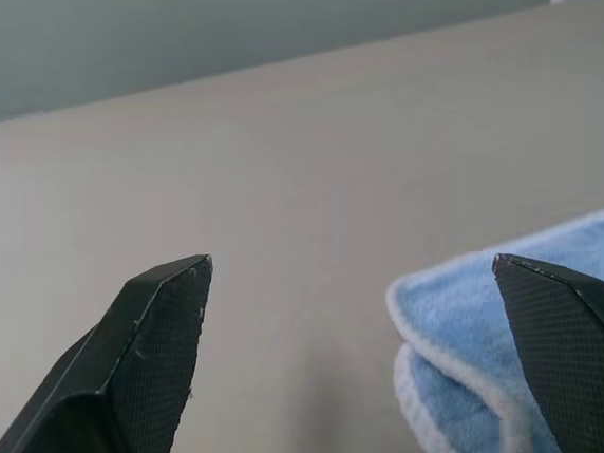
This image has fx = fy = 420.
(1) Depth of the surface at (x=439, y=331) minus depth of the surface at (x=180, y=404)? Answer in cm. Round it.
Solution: My estimate is 8 cm.
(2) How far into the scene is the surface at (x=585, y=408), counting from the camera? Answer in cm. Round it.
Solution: I'd say 7 cm.
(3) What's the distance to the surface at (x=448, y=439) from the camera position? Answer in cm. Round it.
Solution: That's 12 cm.
